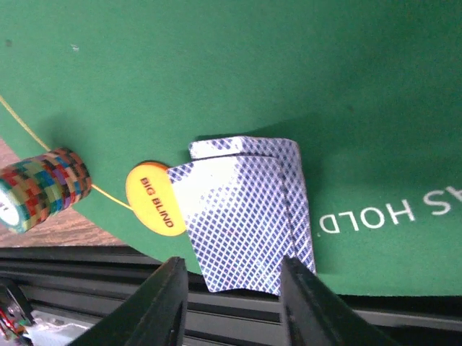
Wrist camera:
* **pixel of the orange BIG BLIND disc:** (150,200)
